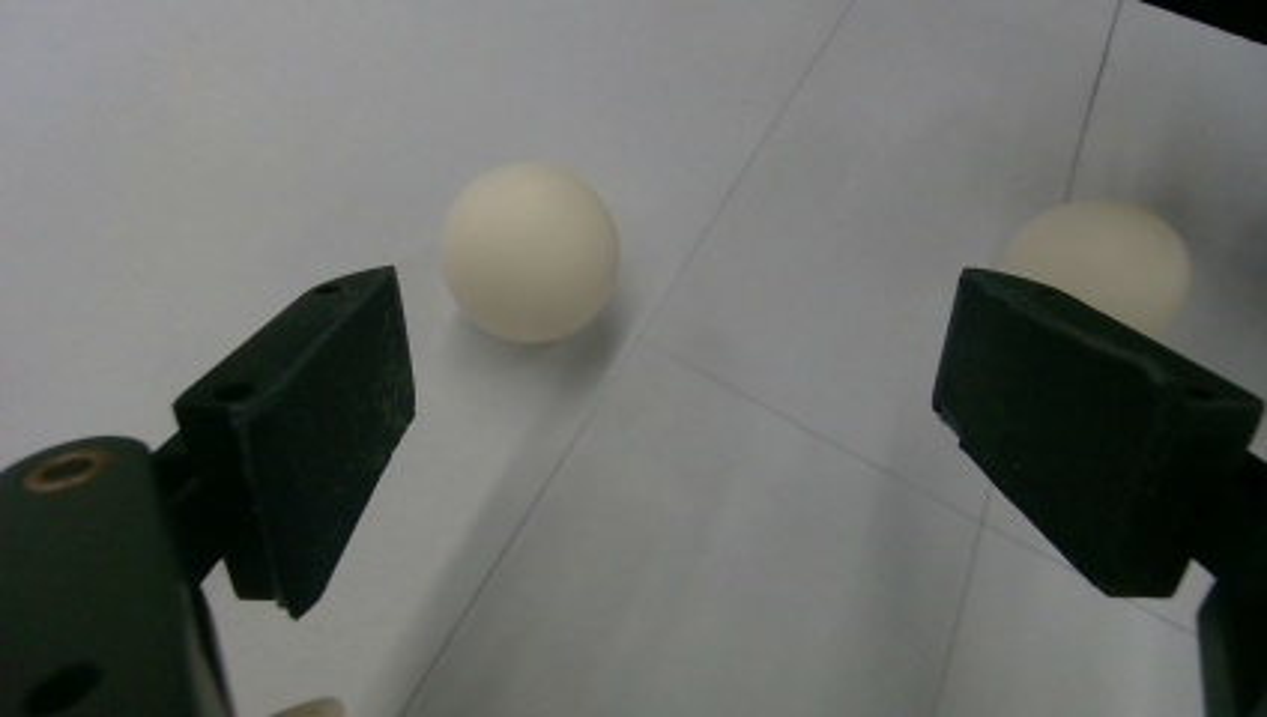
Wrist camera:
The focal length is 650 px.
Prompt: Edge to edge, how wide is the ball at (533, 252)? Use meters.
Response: 0.037 meters

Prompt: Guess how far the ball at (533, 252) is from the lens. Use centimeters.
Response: 13.1 centimeters

